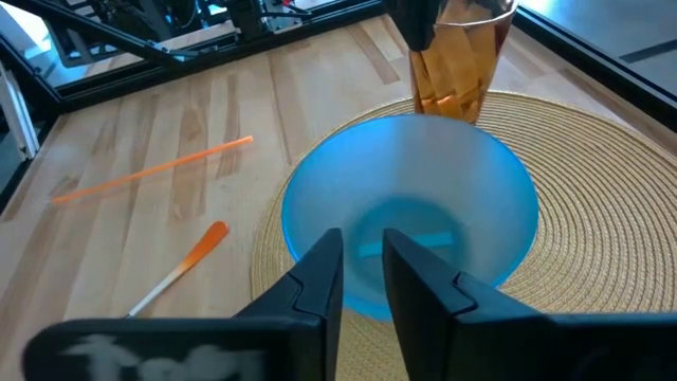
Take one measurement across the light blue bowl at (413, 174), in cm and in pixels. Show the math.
Physical size ≈ 16.9 cm
Opposite edges: (289, 249), (527, 172)
Apparent size = √((527 − 289)² + (249 − 172)²) = 250 px
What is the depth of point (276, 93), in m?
0.49
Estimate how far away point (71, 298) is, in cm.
32.2
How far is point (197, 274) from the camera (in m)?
0.31
